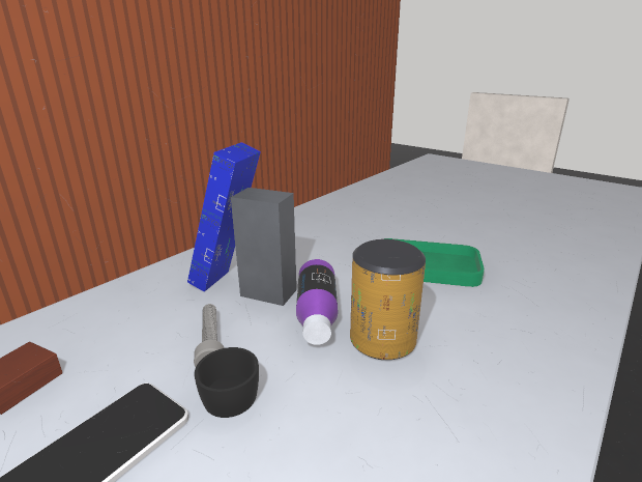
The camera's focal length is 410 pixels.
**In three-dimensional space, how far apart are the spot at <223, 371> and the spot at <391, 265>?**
about 0.19 m

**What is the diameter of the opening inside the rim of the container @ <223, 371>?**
about 0.05 m

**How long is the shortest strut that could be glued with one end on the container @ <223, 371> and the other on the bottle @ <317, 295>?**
about 0.06 m

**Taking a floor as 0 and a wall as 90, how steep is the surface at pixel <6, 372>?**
about 0 degrees

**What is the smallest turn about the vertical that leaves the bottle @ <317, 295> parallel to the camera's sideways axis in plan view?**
about 89 degrees

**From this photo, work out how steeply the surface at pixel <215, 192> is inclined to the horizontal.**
about 90 degrees

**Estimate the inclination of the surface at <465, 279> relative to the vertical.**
about 1 degree

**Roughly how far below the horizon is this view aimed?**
about 25 degrees

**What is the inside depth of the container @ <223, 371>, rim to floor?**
about 0.03 m

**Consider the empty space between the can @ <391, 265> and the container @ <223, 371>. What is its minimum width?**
about 0.11 m

